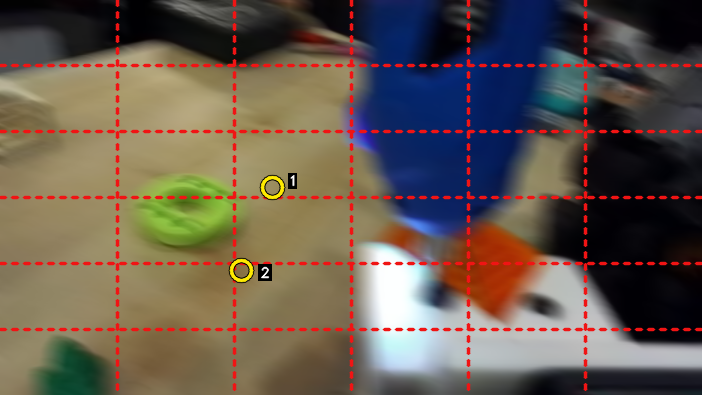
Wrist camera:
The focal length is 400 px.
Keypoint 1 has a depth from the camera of 45.5 cm.
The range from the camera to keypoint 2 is 35.2 cm.
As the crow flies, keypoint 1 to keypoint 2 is 12.9 cm.
